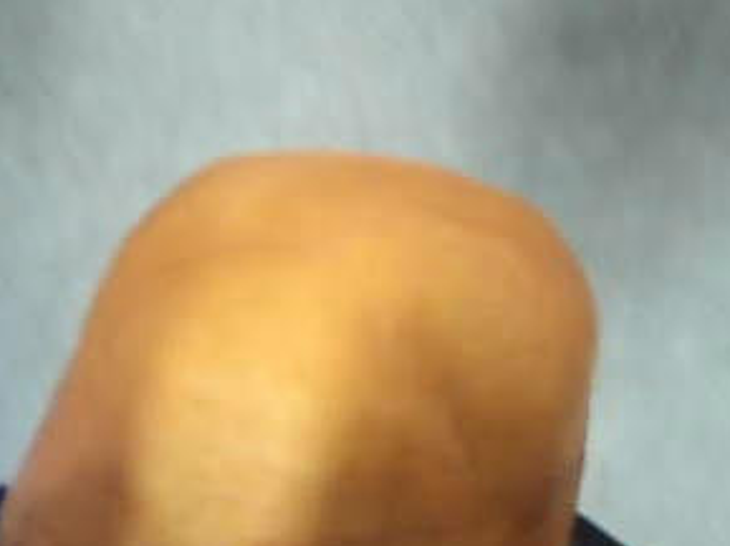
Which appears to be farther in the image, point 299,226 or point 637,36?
point 637,36

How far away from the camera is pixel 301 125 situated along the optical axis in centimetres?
29.5

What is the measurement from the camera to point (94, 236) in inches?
11.77

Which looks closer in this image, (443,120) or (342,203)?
(342,203)

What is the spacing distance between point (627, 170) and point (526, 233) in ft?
0.645

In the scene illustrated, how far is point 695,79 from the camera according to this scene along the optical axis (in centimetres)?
29.2

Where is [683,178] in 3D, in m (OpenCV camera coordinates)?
(0.080, -0.024, 0.295)

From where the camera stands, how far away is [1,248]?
299mm

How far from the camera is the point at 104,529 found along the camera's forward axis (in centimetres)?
9.3

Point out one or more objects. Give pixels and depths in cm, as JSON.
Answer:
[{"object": "golden-brown potato", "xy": [299, 499], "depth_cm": 8.9}]

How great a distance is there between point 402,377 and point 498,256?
16 mm

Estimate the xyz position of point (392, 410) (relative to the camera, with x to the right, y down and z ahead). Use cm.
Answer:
(0.2, 1.1, 9.2)

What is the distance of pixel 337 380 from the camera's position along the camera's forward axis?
91 millimetres

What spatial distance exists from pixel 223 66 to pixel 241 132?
1.7 centimetres

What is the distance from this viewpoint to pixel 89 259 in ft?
0.982

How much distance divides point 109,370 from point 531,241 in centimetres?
4.0

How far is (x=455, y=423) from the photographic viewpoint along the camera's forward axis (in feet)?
0.308
